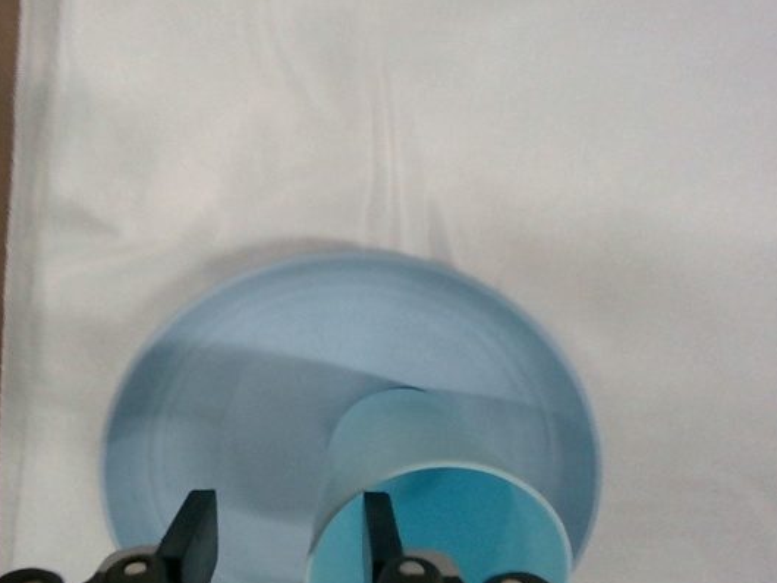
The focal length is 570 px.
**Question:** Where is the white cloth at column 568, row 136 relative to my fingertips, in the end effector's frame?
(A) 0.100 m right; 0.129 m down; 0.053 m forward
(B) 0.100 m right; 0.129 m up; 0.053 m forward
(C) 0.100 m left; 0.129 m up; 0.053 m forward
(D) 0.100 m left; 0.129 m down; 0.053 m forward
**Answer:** B

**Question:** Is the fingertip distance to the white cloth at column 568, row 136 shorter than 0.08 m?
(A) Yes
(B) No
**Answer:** B

